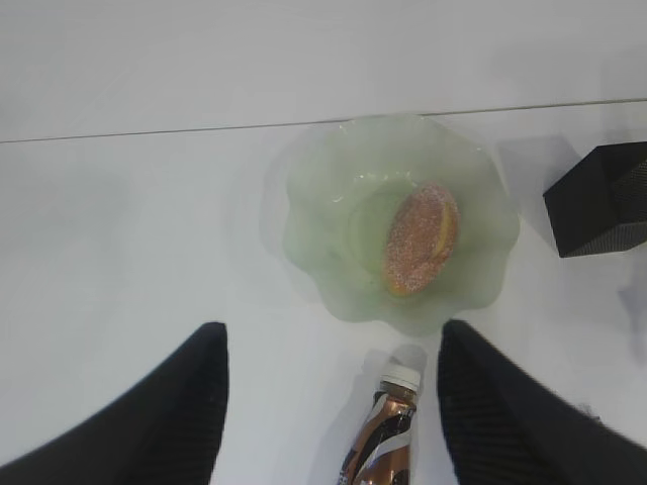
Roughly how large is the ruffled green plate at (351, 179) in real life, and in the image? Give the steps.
True size ≈ 21.3 cm
Opposite edges: (288, 217), (517, 230)
Size in the image = sqrt((517 - 288)^2 + (230 - 217)^2) = 229 px
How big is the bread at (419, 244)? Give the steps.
True size ≈ 11.1 cm
Opposite edges: (401, 295), (440, 186)
Size in the image = sqrt((440 - 401)^2 + (295 - 186)^2) = 116 px
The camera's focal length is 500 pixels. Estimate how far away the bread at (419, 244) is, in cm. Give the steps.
Depth = focal length * true size / size in the image = 500 * 11.1 / 116 = 47.8 cm
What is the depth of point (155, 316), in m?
0.485
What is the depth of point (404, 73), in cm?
57.8
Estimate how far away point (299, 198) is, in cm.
47.9
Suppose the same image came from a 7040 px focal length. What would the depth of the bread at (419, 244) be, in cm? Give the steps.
Depth = focal length * true size / size in the image = 7040 * 11.1 / 116 = 673.7 cm
